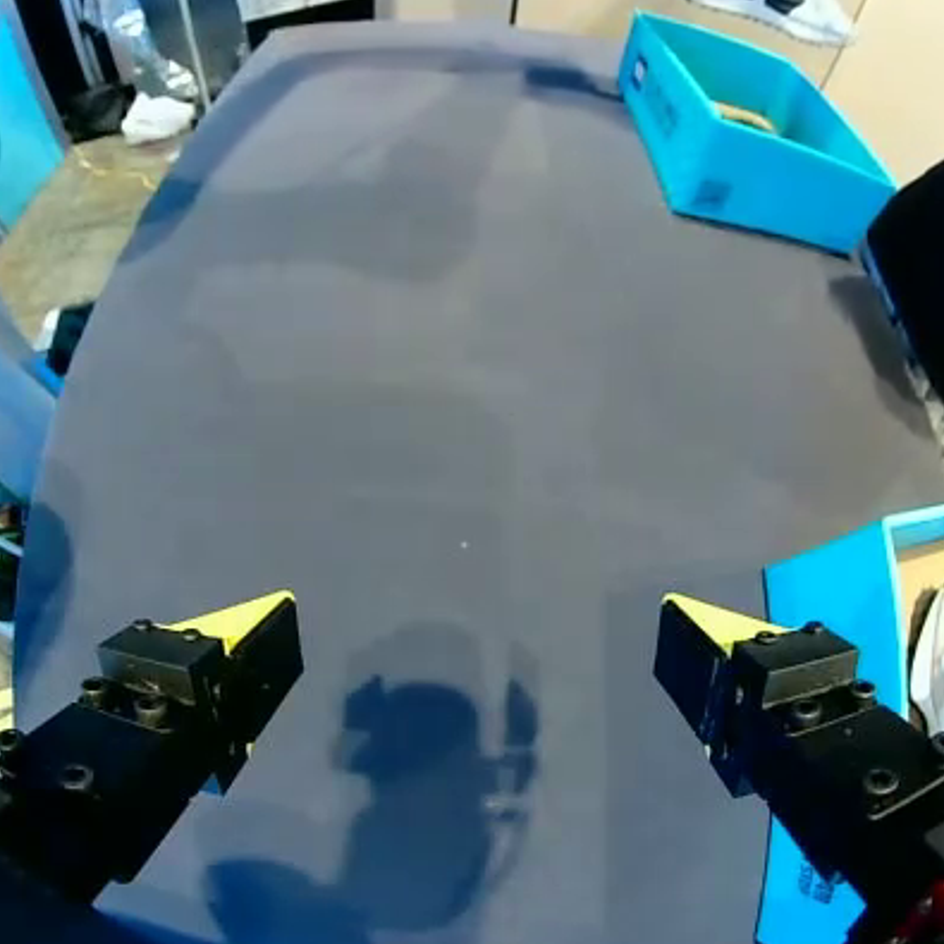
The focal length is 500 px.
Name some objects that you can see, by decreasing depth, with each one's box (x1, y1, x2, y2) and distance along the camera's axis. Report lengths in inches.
- white shoe: [122, 93, 196, 146], 63.9 in
- blue box: [619, 12, 896, 253], 17.9 in

